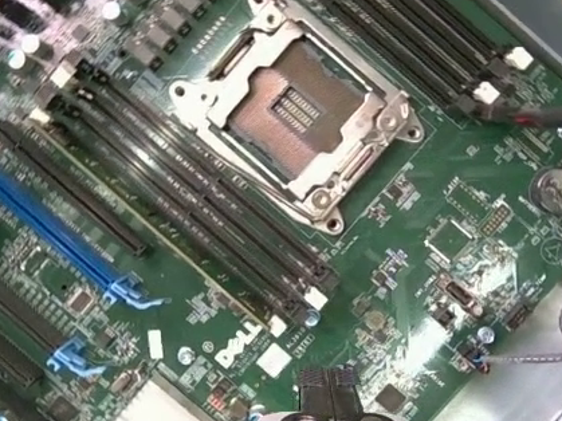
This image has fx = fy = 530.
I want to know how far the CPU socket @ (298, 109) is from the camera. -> I'd say 24.4 centimeters.
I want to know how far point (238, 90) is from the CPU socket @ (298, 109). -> Looks like 2.9 centimeters.
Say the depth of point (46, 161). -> I'd say 24.5 centimeters.
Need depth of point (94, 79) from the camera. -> Estimated at 24.2 centimeters.
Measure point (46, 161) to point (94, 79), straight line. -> That's roughly 4.4 centimeters.
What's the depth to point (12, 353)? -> Somewhere near 25.2 centimeters.
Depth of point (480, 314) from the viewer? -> 24.1 centimeters or so.
